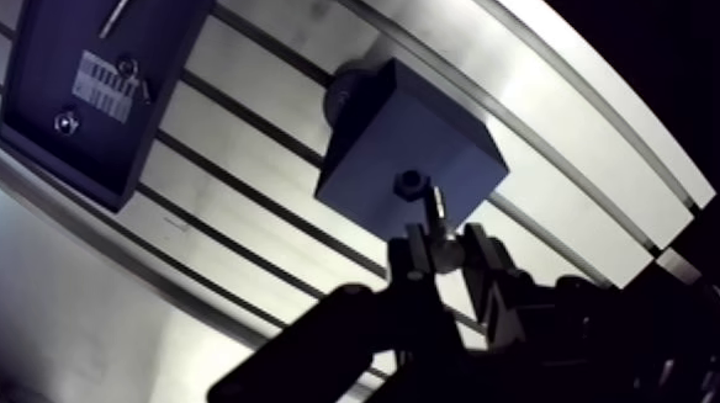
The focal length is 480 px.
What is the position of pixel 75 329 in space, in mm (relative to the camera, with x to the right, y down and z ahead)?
(-290, 132, 408)

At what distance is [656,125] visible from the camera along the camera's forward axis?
28.7cm

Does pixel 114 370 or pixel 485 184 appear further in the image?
pixel 114 370

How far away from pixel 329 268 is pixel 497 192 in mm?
138

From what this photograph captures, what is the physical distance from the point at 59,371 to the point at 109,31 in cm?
41.2

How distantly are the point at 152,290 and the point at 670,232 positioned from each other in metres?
0.44

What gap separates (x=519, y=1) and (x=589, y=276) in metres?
0.23

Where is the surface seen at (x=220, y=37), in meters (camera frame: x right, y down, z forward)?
(-0.089, -0.104, 0.278)

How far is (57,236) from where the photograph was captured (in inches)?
13.77

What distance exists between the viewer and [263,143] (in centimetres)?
31.3

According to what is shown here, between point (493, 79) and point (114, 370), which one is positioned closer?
point (493, 79)

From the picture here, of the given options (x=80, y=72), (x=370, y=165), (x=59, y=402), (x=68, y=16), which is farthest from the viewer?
(x=59, y=402)

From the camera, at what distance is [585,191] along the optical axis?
323mm

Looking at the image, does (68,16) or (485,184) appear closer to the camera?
(485,184)

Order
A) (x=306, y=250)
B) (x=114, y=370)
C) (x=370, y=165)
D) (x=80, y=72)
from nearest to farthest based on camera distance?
(x=370, y=165)
(x=80, y=72)
(x=306, y=250)
(x=114, y=370)

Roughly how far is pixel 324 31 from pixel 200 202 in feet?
0.51

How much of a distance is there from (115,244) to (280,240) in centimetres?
15.2

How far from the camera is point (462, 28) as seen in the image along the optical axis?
0.27 meters

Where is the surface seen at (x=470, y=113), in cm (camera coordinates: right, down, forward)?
(6.9, -5.5, 28.7)

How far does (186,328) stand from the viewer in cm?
39.1

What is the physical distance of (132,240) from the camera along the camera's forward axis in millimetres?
364

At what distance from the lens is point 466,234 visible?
0.553 feet

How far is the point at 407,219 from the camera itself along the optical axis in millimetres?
254
